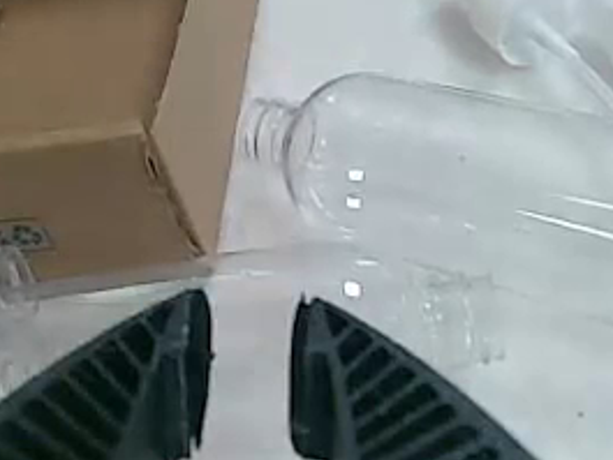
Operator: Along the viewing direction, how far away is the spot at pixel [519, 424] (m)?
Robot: 0.220 m
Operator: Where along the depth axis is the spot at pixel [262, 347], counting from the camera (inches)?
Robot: 9.7 in
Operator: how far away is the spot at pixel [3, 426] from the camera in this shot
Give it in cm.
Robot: 10.8 cm
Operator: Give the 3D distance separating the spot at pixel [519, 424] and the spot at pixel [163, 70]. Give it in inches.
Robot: 7.3 in
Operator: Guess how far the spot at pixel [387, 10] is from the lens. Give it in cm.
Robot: 34.9 cm
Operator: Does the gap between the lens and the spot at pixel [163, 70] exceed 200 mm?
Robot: yes
